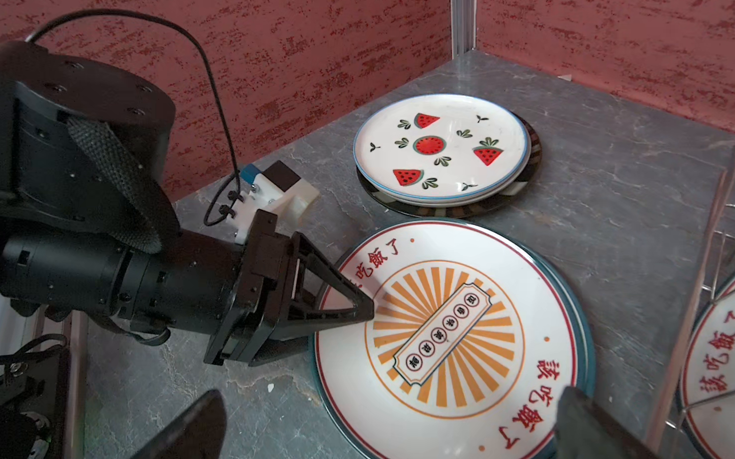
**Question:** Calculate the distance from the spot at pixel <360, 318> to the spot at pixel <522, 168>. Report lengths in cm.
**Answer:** Approx. 24.3 centimetres.

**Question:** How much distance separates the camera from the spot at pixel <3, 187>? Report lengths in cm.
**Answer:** Approx. 15.5 centimetres.

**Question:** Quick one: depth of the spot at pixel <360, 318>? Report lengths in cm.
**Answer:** Approx. 25.1 centimetres.

